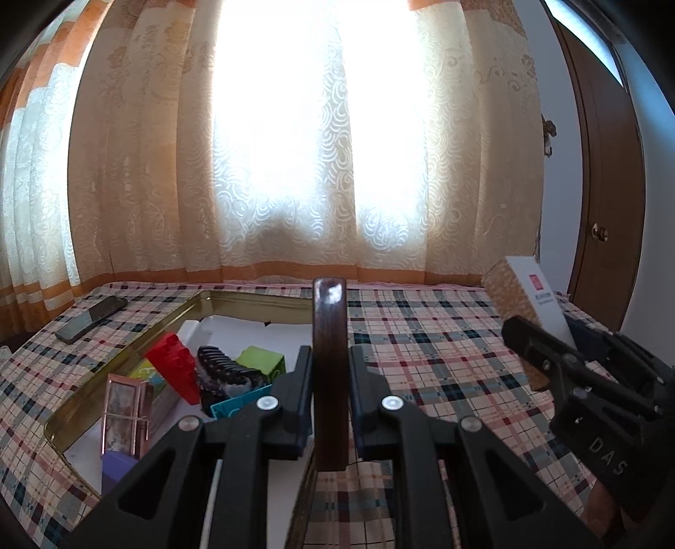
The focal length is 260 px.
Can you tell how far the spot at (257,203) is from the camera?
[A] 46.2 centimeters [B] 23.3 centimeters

[A] 46.2 centimeters

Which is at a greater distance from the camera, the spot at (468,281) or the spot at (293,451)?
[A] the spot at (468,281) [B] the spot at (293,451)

[A] the spot at (468,281)

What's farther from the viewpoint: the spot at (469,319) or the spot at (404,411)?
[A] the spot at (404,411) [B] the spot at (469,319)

[B] the spot at (469,319)

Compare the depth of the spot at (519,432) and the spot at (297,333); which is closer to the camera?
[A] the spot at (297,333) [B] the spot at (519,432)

[B] the spot at (519,432)

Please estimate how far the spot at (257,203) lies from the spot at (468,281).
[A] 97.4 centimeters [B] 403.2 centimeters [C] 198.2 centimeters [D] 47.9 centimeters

[D] 47.9 centimeters

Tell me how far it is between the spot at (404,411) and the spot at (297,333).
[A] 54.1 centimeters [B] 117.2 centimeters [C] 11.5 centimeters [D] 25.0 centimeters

[D] 25.0 centimeters

